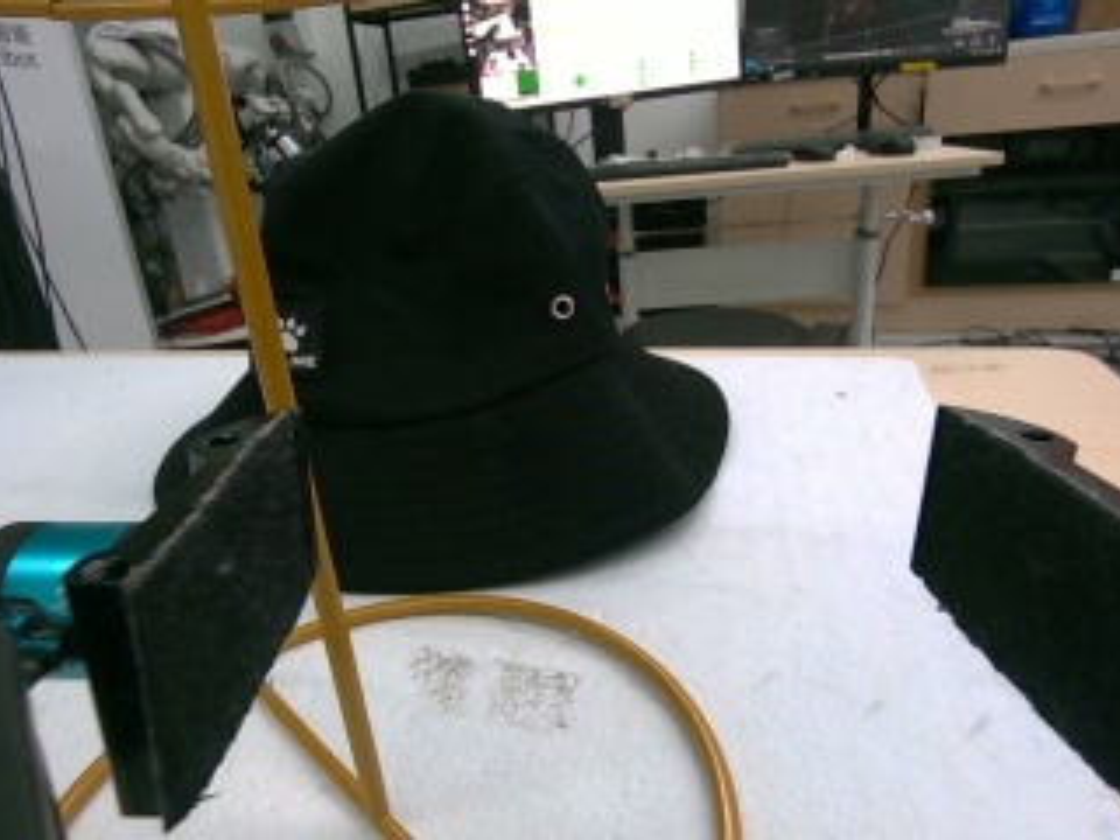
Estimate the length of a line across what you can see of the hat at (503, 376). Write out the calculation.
Actual span ≈ 18.2 cm
Edges: (432, 91), (551, 569)
Span in pixels = √((551 - 432)² + (569 - 91)²) = 493 px
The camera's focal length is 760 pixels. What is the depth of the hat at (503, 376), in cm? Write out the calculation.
Depth = focal length · actual span / span in pixels = 760 · 18.2 / 493 = 28.1 cm
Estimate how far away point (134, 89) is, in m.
2.28
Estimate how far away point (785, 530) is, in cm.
28.8
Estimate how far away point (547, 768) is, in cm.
19.5
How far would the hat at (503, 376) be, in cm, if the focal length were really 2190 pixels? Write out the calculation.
Depth = focal length · actual span / span in pixels = 2190 · 18.2 / 493 = 80.8 cm
